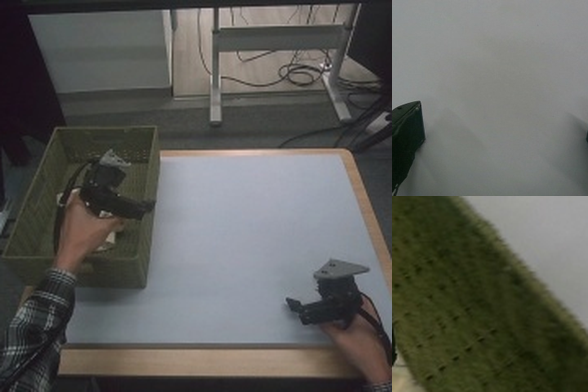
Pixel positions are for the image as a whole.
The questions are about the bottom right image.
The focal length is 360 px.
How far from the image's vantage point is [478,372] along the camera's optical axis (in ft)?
0.819

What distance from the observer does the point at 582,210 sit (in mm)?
297

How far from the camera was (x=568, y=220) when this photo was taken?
0.294 m

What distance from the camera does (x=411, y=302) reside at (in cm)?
28.1

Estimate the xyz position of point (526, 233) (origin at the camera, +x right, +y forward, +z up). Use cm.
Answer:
(3.1, 29.5, 4.9)

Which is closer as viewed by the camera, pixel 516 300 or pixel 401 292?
pixel 516 300

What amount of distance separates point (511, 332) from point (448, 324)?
4.9 cm

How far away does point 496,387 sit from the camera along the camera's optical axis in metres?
0.243

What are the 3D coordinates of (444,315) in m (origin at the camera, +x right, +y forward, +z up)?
(-0.032, 0.272, -0.016)

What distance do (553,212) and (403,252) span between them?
0.414 ft

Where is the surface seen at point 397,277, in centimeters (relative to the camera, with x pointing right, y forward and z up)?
(-6.9, 29.3, 1.3)

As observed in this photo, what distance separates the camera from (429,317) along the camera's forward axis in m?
0.273

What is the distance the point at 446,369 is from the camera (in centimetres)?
25.5

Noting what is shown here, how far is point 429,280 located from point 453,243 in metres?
0.061

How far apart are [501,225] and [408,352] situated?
12.4 cm

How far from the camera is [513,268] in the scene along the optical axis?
0.485ft

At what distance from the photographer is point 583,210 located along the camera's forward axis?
0.296 meters

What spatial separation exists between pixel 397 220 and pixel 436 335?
11.1 cm

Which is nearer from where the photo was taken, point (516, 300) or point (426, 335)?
point (516, 300)

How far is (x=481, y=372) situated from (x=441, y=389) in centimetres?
2.8
